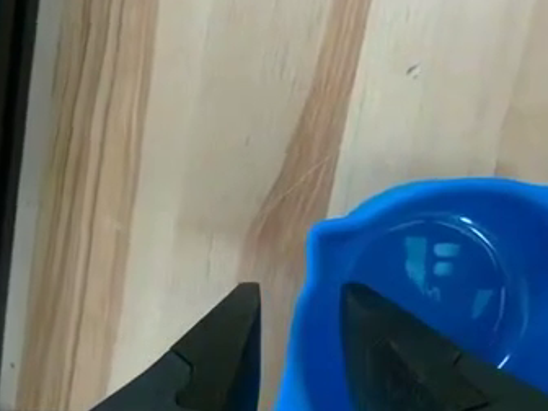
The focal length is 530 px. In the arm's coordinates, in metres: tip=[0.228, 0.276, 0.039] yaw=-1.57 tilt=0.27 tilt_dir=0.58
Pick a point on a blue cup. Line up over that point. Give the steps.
Blue cup: pixel (475, 333)
Where the gripper would land: (308, 302)
Offset right in the picture: about 0.045 m
Offset up in the picture: about -0.019 m
Picture right, in the arm's axes = (cos(yaw), sin(yaw)) = (cos(-1.57), sin(-1.57)) = (0.001, -1.000)
Picture up, in the arm's axes = (-sin(yaw), cos(yaw)) = (1.000, 0.001)
Move = offset right * picture right + offset up * picture up = 0.045 * (0.001, -1.000) + (-0.019) * (1.000, 0.001) = (-0.019, -0.045) m
New position = tip + move = (0.228, 0.276) + (-0.019, -0.045) = (0.209, 0.231) m
Distance to move = sqrt((-0.019)^2 + (-0.045)^2) = 0.049 m
Lined up before moving (within 0.02 m)? 0.049 >= 0.02, so no
